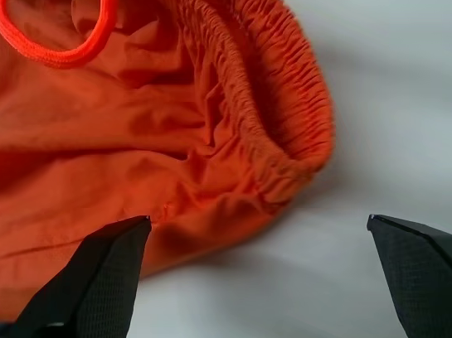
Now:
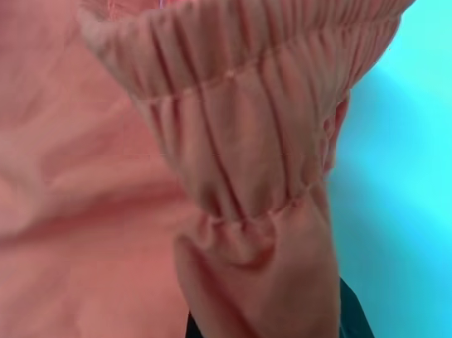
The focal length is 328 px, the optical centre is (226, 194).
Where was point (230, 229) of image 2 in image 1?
moved
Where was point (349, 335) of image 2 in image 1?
on the gripper
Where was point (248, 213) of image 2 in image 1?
moved
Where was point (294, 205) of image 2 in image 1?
moved
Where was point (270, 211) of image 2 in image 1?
moved
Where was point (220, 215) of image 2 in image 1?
moved
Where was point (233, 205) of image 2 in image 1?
moved
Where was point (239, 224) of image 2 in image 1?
moved
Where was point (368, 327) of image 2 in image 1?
on the gripper
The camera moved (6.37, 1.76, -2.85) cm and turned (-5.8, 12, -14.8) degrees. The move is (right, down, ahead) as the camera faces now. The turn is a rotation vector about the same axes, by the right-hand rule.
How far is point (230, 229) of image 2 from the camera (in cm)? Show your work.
Match in image 1: it moved, so can't triangulate
Estimated depth ≈ 6.3 cm
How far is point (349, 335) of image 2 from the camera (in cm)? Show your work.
Match in image 1: it moves with the camera, so can't triangulate
Estimated depth ≈ 6.2 cm
